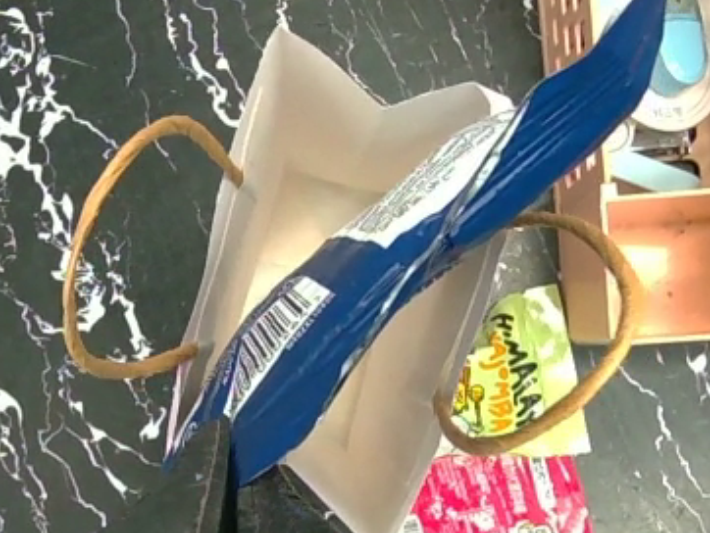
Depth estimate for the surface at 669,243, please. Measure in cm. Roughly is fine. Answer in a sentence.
The surface at 669,243 appears at a camera distance of 43 cm.
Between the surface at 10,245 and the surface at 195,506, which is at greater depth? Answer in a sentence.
Of the surface at 10,245 and the surface at 195,506, the one with the larger depth is the surface at 10,245.
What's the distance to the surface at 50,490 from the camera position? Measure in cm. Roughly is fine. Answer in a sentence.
The surface at 50,490 appears at a camera distance of 44 cm.
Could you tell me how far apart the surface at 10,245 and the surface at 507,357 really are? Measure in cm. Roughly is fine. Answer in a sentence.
As the crow flies, the surface at 10,245 to the surface at 507,357 is 30 cm.
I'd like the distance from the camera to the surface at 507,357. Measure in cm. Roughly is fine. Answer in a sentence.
The surface at 507,357 has a depth from the camera of 42 cm.
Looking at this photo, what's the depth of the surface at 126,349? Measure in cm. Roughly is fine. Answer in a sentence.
Along the camera's viewing axis, the surface at 126,349 is 44 cm out.
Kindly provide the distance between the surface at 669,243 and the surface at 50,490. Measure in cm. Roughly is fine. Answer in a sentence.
A straight line from the surface at 669,243 to the surface at 50,490 would be 38 cm long.
